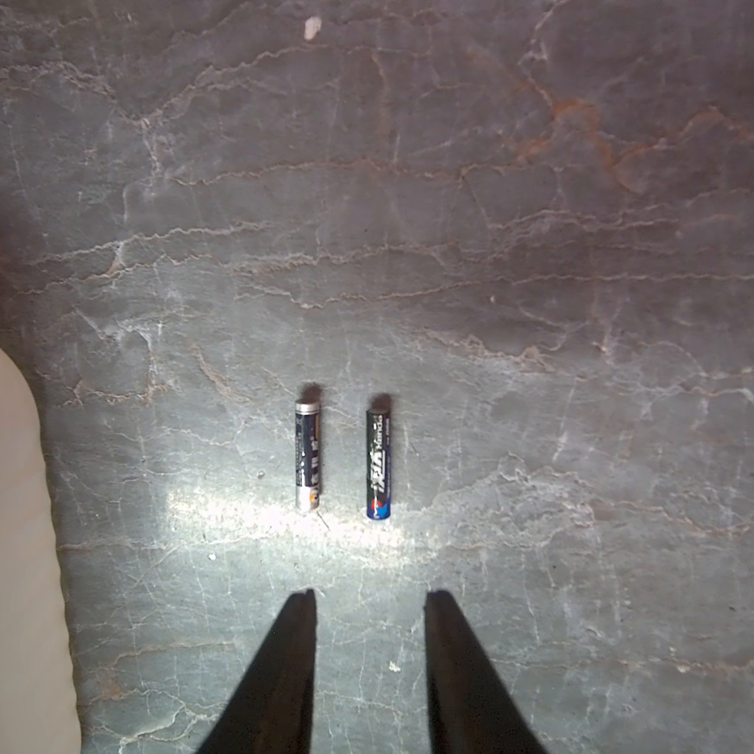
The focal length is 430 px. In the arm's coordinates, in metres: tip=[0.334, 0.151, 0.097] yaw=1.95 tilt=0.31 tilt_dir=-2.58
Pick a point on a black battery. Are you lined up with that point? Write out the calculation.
Black battery: pixel (377, 415)
Going straight down, the gripper lands at: (377, 477)
Offset right in the picture ≈ 0.000 m
Offset up in the picture ≈ 0.024 m
Picture right, in the arm's axes = (cos(yaw), sin(yaw)) = (cos(1.95), sin(1.95)) = (-0.370, 0.929)
Picture up, in the arm's axes = (-sin(yaw), cos(yaw)) = (-0.929, -0.370)
Move = offset right × picture right + offset up × picture up = 0.000 × (-0.370, 0.929) + 0.024 × (-0.929, -0.370) = (-0.022, -0.009) m
New position = tip + move = (0.334, 0.151) + (-0.022, -0.009) = (0.312, 0.142) m
Distance to move = √((-0.022)² + (-0.009)²) = 0.024 m
Lined up (within 0.02 m)? 0.024 ≥ 0.02, so no
